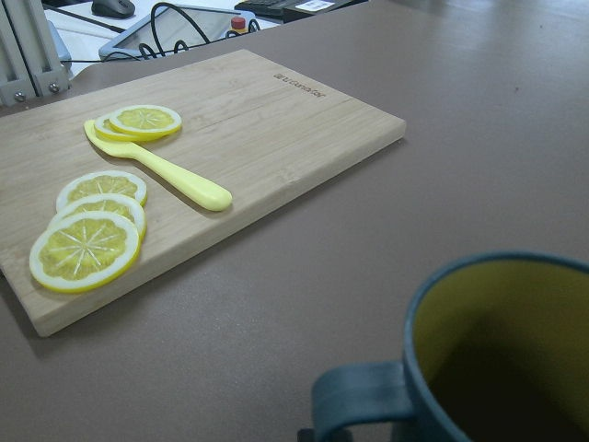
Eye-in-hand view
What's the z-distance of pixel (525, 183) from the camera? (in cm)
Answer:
approx. 35.0 cm
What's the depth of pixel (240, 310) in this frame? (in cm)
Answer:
approx. 24.4 cm
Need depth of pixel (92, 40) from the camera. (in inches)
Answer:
approx. 32.3 in
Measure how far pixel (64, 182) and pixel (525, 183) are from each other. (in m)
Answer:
approx. 0.354 m
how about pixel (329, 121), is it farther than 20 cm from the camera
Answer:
yes
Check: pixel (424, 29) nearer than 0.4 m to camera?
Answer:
no
